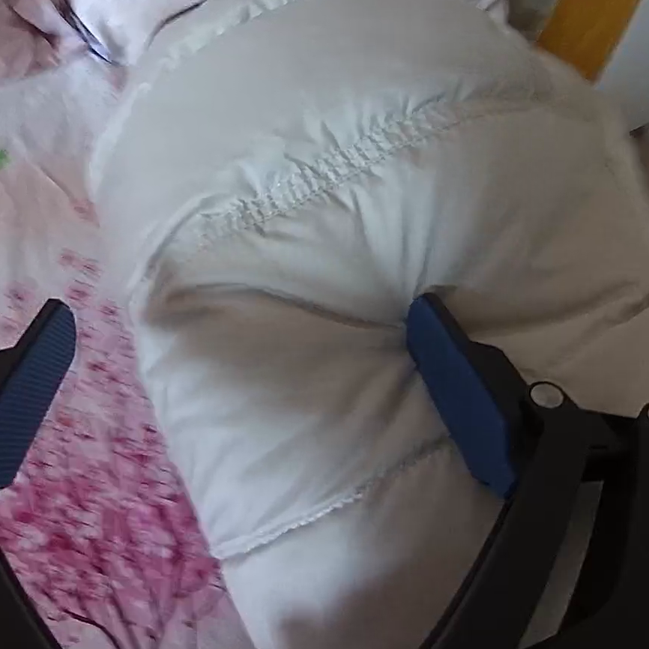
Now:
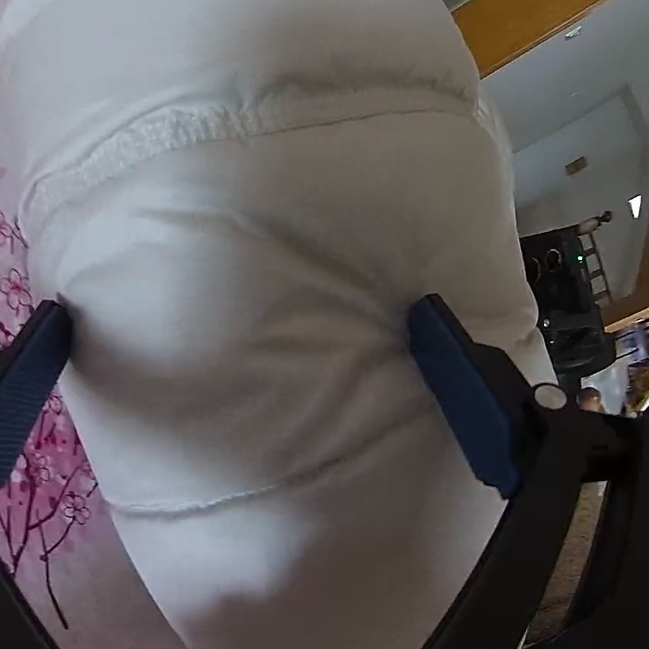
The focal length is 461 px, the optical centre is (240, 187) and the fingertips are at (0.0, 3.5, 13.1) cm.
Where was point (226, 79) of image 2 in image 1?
[237, 176]
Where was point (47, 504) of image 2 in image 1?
[195, 576]
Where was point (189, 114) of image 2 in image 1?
[215, 214]
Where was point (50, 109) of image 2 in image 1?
[124, 241]
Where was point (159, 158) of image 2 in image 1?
[197, 257]
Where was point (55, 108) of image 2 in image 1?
[127, 239]
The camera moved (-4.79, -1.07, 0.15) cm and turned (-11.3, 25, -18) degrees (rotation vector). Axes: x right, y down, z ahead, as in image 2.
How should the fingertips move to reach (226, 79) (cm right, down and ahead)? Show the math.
Same point in image 1: (237, 176)
Lens distortion: small
With the camera's turn undone = (237, 176) rotated by (11.3, -25, 18) degrees = (41, 42)
Parallax in x = 41 − 226 = -185 px
Pixels from centre = 41 − 240 = -199 px
Depth = (focal length × move right − pixels from centre × move ahead) ÷ parallax = (461 × (-4.79) − (-199) × 0.15) ÷ (-185) = (-2208.19 − (-29.85)) ÷ (-185) = -2178.34 ÷ (-185) = 11.8 cm
Right of the camera = (x − centre x) × depth ÷ focal length = (226 − 240) × 11.8 ÷ 461 = -0.4 cm
Down from the camera = (y − centre y) × depth ÷ focal length = (79 − 187) × 11.8 ÷ 461 = -2.8 cm
From the fingertips = (right, down, depth) − fingertips = (-0.4, -2.8, 11.8) − (0.0, 3.5, 13.1) = (-0.4, -6.3, -1.3) cm
Between the fingers? no
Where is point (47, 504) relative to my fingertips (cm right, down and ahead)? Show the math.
Same point in image 1: (195, 576)
Lens distortion: significant, but it mostly cancels in the depth
With the camera's turn undone = (195, 576) rotated by (11.3, -25, 18) degrees = (-127, 435)
Parallax in x = -127 − 47 = -174 px
Pixels from centre = -127 − 240 = -367 px
Depth = (focal length × move right − pixels from centre × move ahead) ÷ parallax = (461 × (-4.79) − (-367) × 0.15) ÷ (-174) = (-2208.19 − (-55.05)) ÷ (-174) = -2153.14 ÷ (-174) = 12.4 cm
Right of the camera ≈ -6.9 cm
Down from the camera ≈ 11.3 cm
From the fingertips = (right, down, depth) − fingertips = (-6.9, 11.3, 12.4) − (0.0, 3.5, 13.1) = (-6.9, 7.8, -0.7) cm
Between the fingers? no
